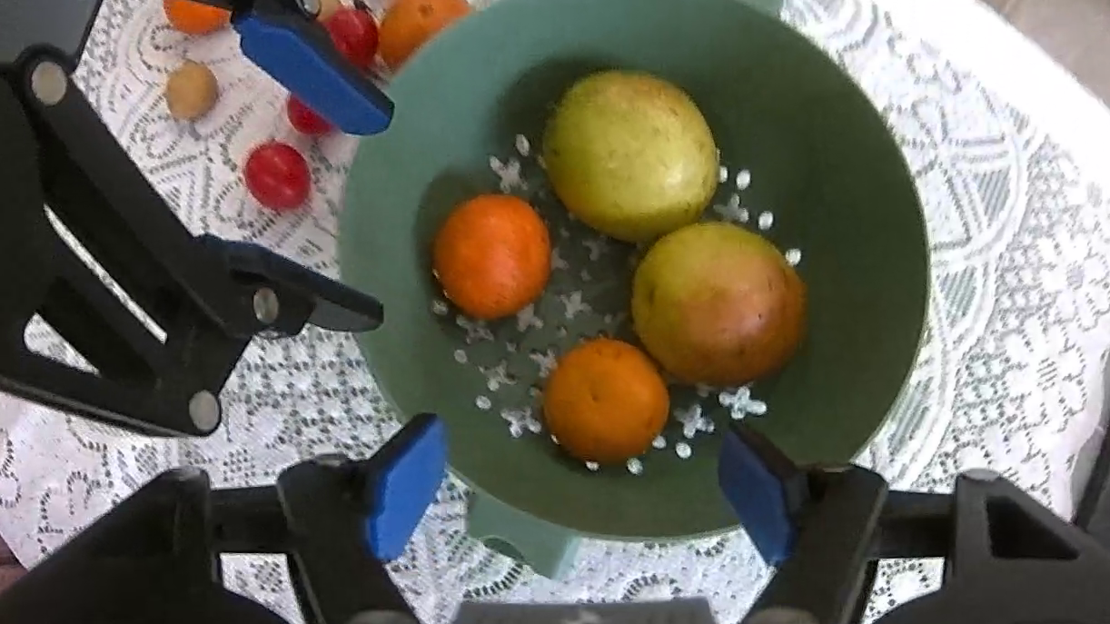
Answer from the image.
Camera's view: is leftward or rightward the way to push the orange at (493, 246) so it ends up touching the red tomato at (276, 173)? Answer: Leftward
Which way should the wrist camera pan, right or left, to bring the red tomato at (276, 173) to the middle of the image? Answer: Left
